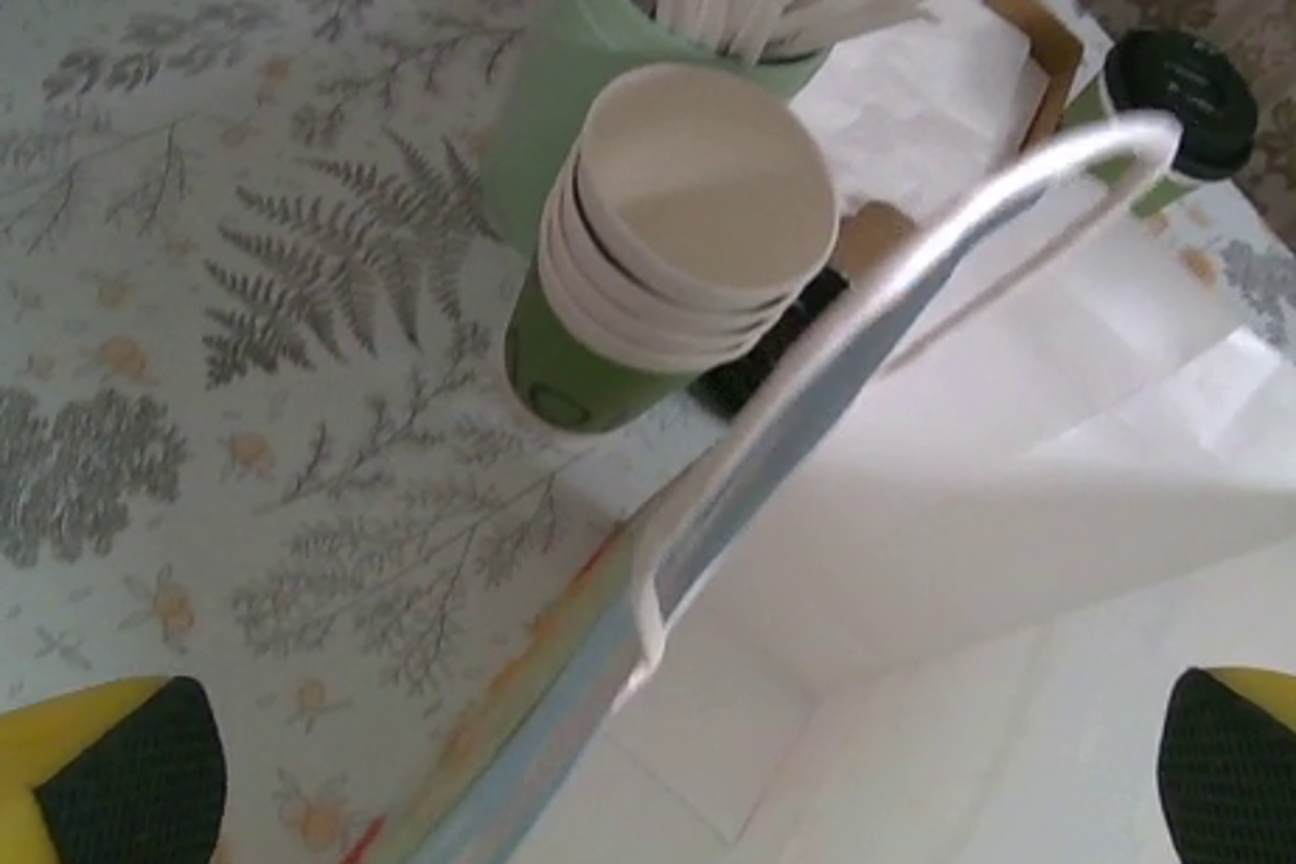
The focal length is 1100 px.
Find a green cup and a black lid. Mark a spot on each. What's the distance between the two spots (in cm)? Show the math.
Green cup: pixel (593, 35), depth ≈ 38.6 cm
Black lid: pixel (1159, 71), depth ≈ 53.6 cm
Gap in the image plane ≈ 27.0 cm
Depth gap = 53.6 − 38.6 = 15.0 cm
Straight-line distance = √(gap in the image plane² + depth gap²) = √(27.0² + 15.0²) = 30.9 cm
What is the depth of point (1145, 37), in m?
0.550
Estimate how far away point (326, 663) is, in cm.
38.6
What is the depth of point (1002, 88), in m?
0.616
